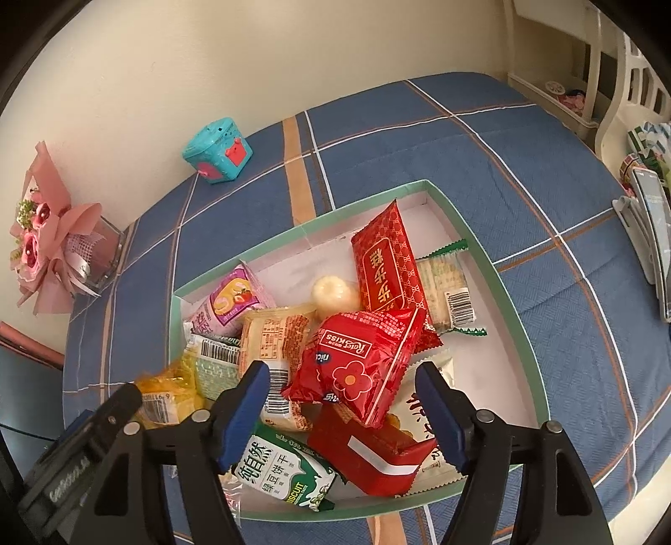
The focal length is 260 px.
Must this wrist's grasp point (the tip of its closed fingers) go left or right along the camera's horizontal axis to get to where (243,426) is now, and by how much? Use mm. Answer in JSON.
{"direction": "left", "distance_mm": 35}

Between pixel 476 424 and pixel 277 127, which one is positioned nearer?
pixel 476 424

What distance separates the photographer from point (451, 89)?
0.302 m

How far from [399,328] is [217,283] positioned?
0.202 metres

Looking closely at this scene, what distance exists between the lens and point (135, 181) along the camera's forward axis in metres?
0.379

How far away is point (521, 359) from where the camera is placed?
0.456 feet

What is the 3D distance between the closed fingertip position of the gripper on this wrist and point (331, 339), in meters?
0.016

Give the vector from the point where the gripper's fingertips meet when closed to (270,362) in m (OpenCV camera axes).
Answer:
(-0.049, 0.009, 0.039)

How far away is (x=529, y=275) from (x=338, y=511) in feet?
0.764

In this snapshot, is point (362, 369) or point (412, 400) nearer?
point (362, 369)

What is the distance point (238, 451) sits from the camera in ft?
0.232

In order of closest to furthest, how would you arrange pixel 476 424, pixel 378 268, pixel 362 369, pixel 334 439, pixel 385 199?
pixel 476 424, pixel 362 369, pixel 334 439, pixel 378 268, pixel 385 199

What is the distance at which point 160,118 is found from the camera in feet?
0.970

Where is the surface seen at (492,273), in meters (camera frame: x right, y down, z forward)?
(0.107, -0.016, 0.159)

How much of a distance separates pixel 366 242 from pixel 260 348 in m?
0.116

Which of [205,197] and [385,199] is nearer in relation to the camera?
[385,199]

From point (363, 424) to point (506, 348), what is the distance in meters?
0.122

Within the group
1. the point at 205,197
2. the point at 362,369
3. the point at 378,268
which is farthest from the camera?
the point at 205,197

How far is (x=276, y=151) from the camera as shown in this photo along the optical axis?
34.0cm

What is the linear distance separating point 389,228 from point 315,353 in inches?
4.18

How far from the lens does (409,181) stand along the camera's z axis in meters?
0.242

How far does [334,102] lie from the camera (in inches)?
14.37

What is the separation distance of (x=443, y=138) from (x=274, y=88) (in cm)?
30.1

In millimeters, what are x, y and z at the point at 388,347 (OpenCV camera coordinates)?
(25, 27, 130)

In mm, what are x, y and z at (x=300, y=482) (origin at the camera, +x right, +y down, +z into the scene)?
(-26, 120, 133)

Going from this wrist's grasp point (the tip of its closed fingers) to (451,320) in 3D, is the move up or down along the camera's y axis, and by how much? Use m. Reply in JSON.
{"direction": "up", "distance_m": 0.020}

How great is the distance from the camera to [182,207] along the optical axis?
371mm
